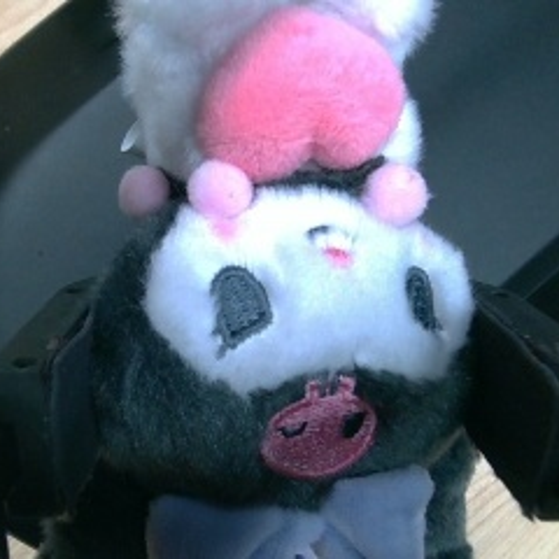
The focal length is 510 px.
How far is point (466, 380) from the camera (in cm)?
7.6
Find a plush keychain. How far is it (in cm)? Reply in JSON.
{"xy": [282, 308], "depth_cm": 6.3}
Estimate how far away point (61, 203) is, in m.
0.16
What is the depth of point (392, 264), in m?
0.07
